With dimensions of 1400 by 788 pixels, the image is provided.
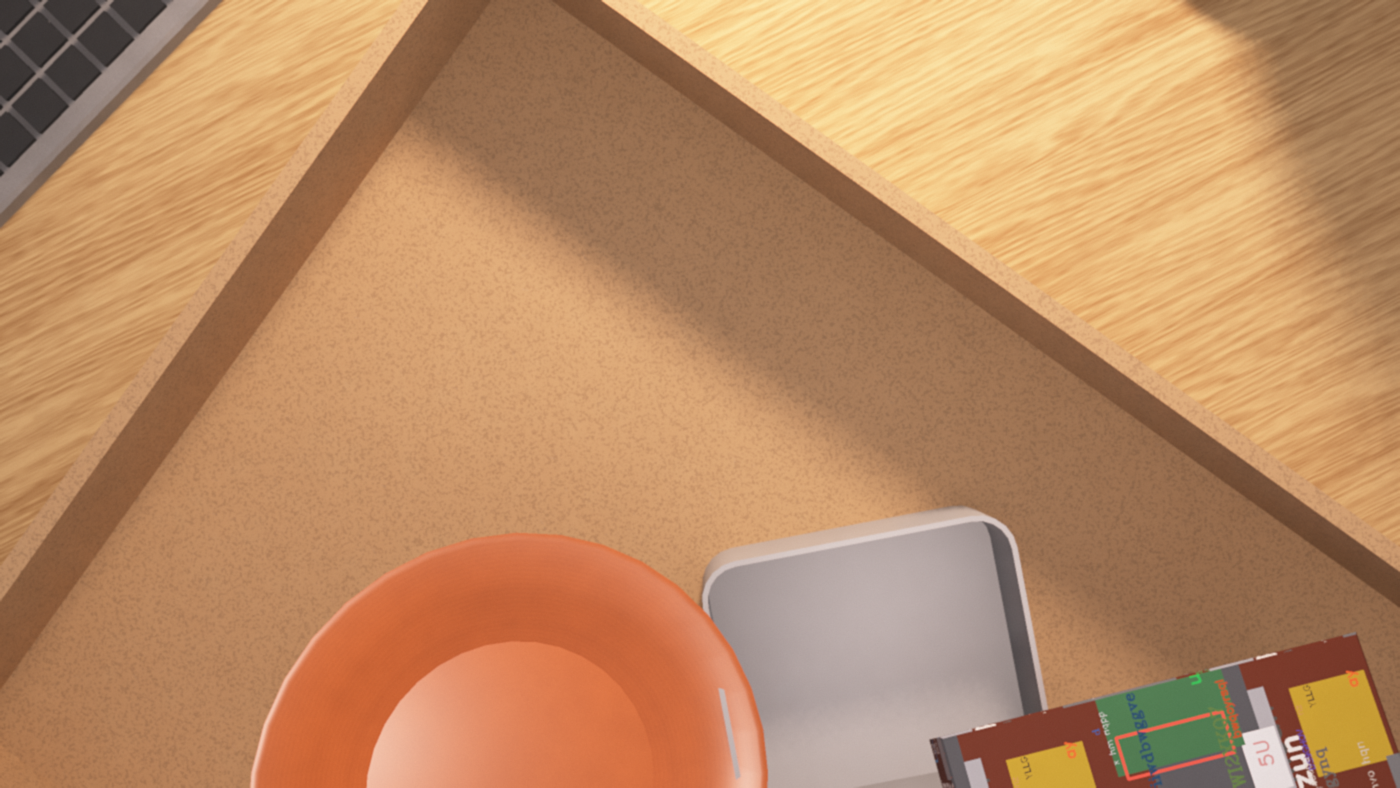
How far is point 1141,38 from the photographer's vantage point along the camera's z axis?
0.620m

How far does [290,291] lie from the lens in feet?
2.027

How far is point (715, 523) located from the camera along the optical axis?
61.9 centimetres

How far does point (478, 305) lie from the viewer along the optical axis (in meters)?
0.618

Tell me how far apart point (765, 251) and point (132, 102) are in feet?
0.889

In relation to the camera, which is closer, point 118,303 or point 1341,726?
point 1341,726

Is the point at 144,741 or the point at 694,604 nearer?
the point at 694,604

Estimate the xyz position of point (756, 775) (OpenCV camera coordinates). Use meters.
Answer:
(0.022, 0.147, 0.573)

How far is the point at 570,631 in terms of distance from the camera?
0.566 metres

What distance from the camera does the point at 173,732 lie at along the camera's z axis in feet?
2.032

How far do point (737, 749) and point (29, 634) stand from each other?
292 mm

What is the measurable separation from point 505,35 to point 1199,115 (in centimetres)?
29.1

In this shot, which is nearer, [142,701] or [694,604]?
[694,604]

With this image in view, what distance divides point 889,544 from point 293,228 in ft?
0.887

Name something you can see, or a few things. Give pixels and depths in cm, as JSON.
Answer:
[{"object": "tray", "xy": [876, 644], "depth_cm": 61.6}]

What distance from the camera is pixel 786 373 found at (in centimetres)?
61.8

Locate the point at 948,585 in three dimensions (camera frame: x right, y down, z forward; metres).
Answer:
(0.103, 0.079, 0.616)

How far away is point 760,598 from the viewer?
0.616m
